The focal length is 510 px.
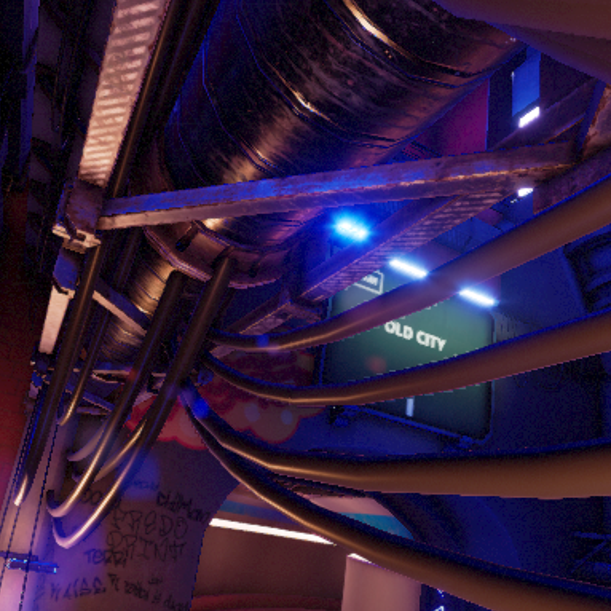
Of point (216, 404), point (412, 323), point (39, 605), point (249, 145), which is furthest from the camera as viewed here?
point (412, 323)

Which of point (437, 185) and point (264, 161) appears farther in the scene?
point (264, 161)

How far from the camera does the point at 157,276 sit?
4.83 metres

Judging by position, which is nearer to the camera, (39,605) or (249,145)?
(249,145)

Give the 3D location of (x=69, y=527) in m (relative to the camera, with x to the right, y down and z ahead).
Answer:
(-6.18, 5.80, 12.05)

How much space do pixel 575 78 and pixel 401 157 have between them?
78.7 ft

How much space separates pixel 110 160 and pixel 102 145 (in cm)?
12

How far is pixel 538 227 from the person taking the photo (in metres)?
1.79

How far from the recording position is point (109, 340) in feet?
22.7

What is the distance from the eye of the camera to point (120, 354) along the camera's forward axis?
7289mm

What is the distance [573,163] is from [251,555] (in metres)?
57.7

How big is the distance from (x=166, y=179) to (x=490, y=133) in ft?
120

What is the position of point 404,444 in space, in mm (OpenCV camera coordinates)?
(3452, 5065, 18492)

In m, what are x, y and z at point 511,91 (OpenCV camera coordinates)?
(13.51, -14.10, 39.11)

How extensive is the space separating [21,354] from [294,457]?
15.0m

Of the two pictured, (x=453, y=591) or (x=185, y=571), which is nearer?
(x=453, y=591)

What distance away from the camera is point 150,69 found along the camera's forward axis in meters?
3.66

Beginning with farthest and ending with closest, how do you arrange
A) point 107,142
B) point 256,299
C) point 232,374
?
point 256,299, point 232,374, point 107,142

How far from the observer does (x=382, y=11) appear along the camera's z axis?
227 cm

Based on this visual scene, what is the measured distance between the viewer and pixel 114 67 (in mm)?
2400

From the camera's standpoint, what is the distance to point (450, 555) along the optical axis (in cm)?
162

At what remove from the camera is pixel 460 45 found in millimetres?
2384

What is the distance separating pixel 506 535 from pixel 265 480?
20.3 meters
